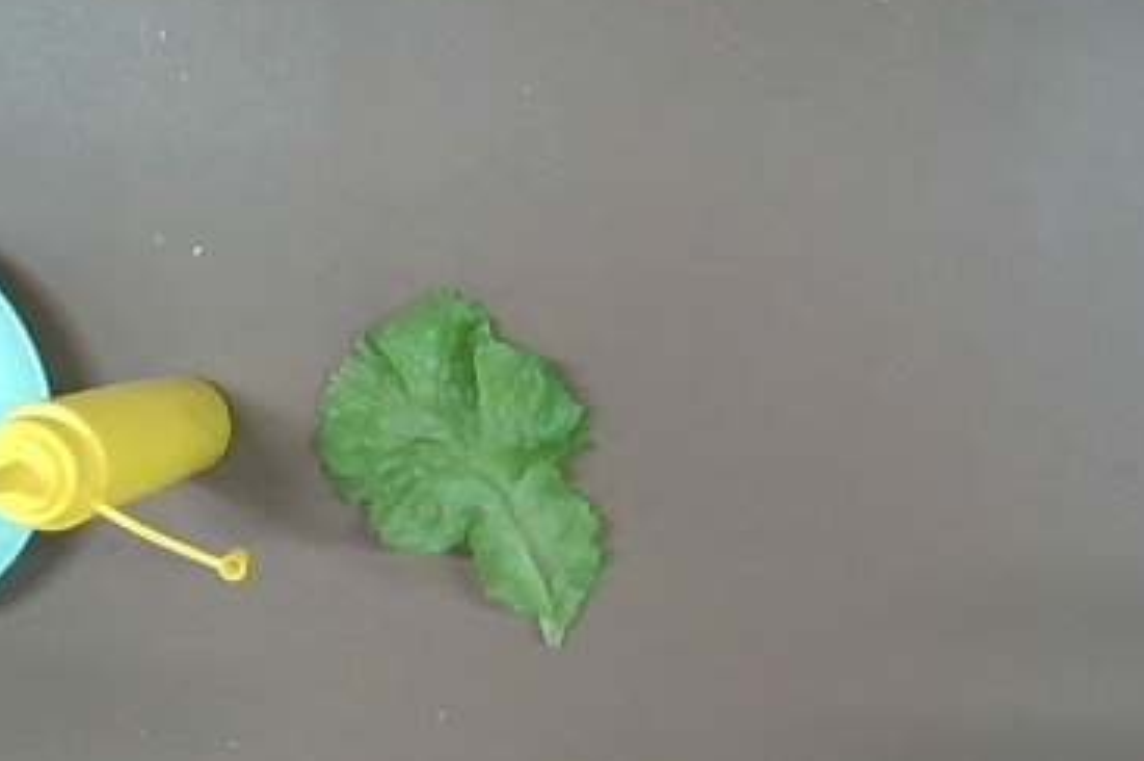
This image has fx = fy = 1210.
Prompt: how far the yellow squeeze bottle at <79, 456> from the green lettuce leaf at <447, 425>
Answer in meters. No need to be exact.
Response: 0.17

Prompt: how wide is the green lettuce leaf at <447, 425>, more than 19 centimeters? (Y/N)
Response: N

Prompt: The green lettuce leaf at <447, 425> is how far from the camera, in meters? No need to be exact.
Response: 0.56

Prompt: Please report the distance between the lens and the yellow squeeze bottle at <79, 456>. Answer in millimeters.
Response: 434

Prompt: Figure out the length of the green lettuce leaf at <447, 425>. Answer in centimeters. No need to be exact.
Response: 15

